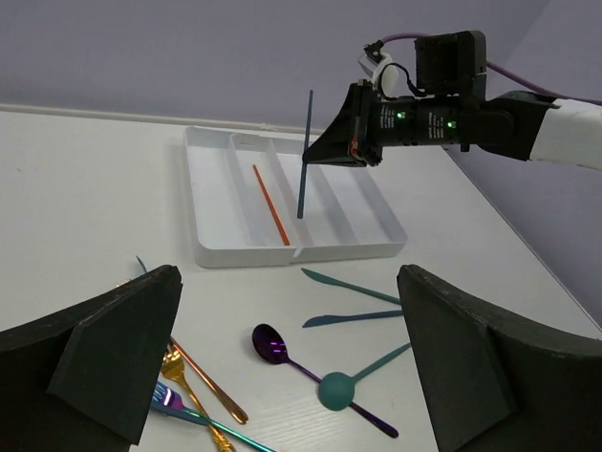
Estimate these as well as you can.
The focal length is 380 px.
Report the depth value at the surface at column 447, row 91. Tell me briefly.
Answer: Maybe 41.2 centimetres.
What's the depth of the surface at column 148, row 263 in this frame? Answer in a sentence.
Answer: I'd say 47.7 centimetres.
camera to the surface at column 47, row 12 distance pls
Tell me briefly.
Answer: Depth: 53.6 centimetres.
